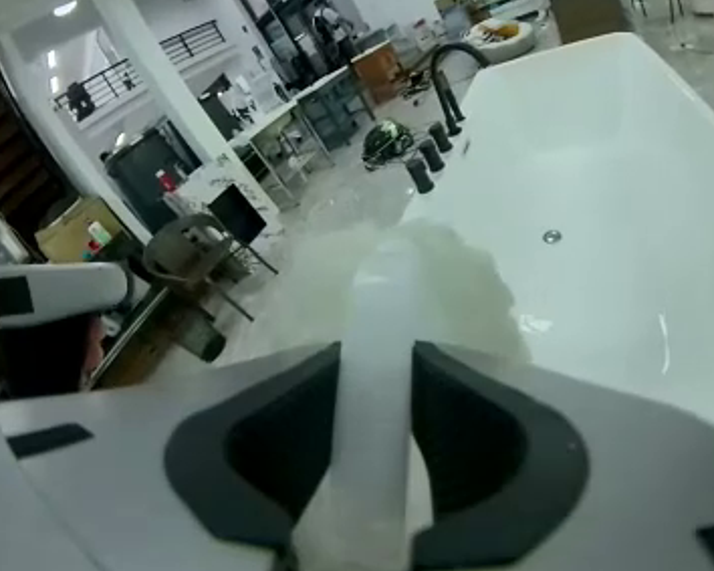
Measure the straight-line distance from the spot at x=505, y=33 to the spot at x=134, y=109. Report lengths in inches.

317.8 in

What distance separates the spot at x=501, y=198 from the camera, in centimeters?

Depth: 103.5 cm.

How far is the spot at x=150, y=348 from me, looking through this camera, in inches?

Somewhere near 85.9 in.

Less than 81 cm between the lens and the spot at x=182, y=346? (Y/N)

N

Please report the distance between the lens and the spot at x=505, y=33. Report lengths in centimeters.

Approximately 246.7 cm.

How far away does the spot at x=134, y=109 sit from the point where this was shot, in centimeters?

Roughly 566.6 cm from the viewpoint.

